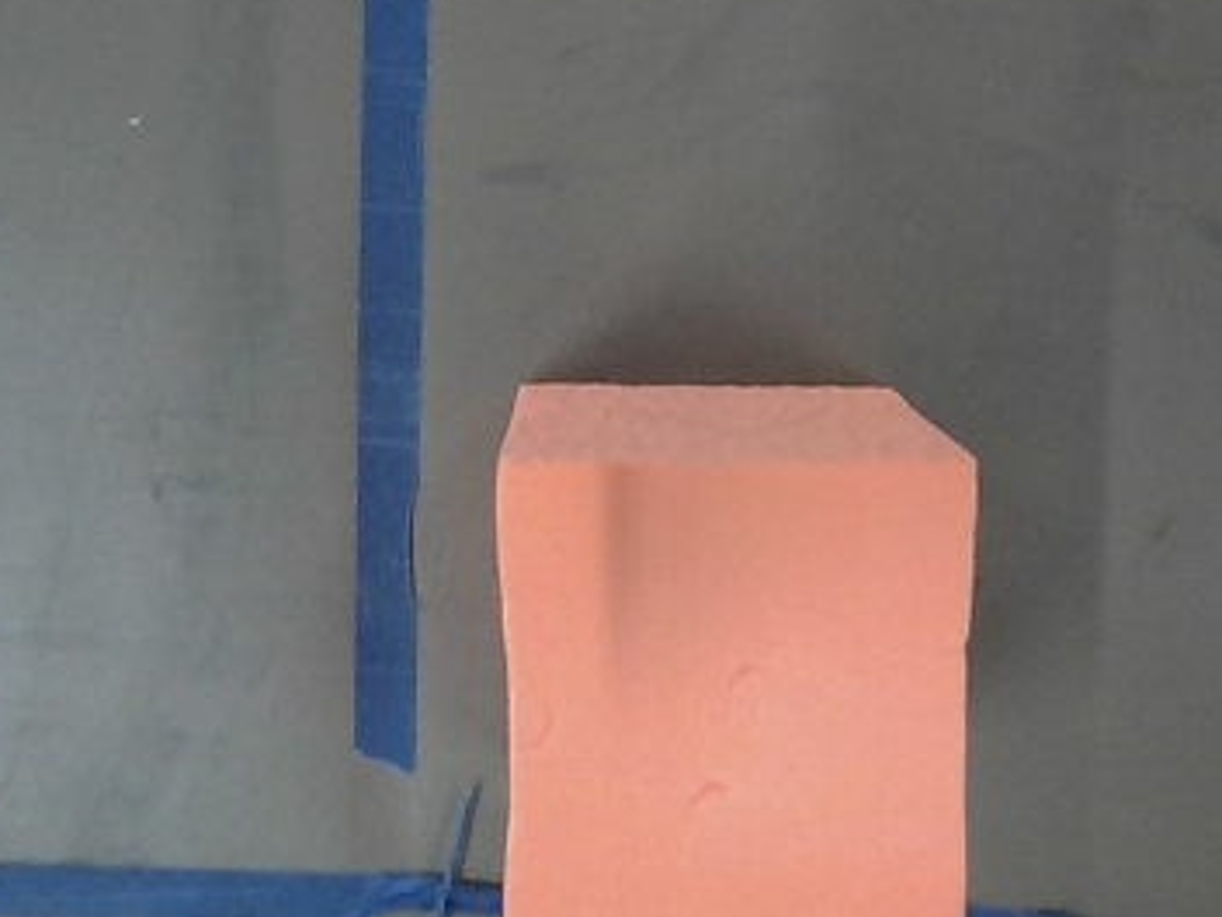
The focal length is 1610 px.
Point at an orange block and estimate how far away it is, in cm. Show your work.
Location: (734, 564)
Opposite edges: (508, 661), (963, 661)
Size in pixels = 963 - 508 = 455 px
Physical size ≈ 5.6 cm
Depth = focal length * physical size / size in pixels = 1610 * 5.6 / 455 = 19.8 cm
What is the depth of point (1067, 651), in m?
0.262
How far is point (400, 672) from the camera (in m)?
0.261
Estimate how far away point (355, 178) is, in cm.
25.0
